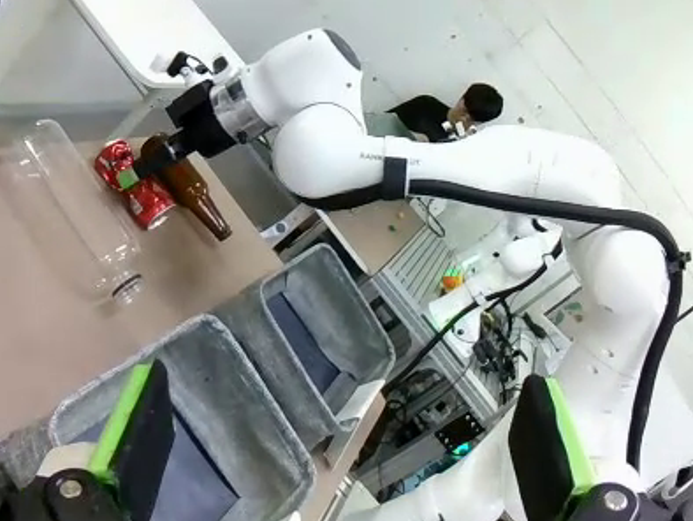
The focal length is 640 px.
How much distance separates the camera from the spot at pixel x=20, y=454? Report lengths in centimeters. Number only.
43.4
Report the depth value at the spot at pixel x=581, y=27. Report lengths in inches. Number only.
120.2
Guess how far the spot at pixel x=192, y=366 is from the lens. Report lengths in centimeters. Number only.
67.4
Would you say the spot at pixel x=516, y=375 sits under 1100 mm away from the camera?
No.
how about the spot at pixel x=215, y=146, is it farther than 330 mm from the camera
Yes.
